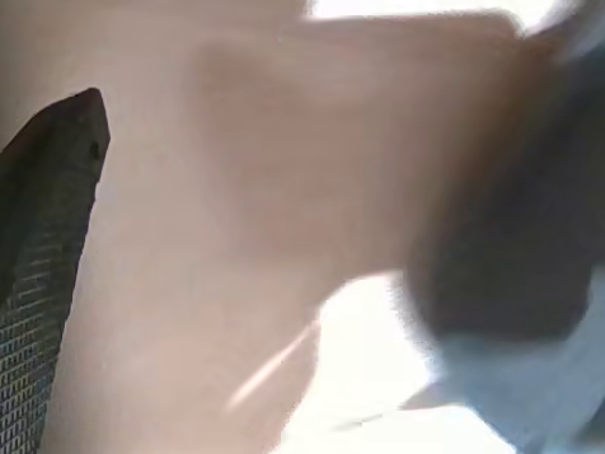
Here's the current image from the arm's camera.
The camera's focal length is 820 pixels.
Input: Estimate depth: the spot at pixel 169,71.
a: 644 mm
b: 69 mm
c: 146 mm
d: 306 mm
Output: c
Input: Estimate depth: the spot at pixel 103,356.
a: 84 mm
b: 171 mm
c: 41 mm
Output: b
Input: Estimate depth: the spot at pixel 422,9.
a: 40 mm
b: 61 mm
c: 94 mm
d: 144 mm
Output: d
Input: Estimate depth: the spot at pixel 130,187.
a: 82 mm
b: 156 mm
c: 23 mm
d: 44 mm
Output: b
Input: Estimate depth: the spot at pixel 64,12.
a: 69 mm
b: 139 mm
c: 563 mm
d: 279 mm
Output: b
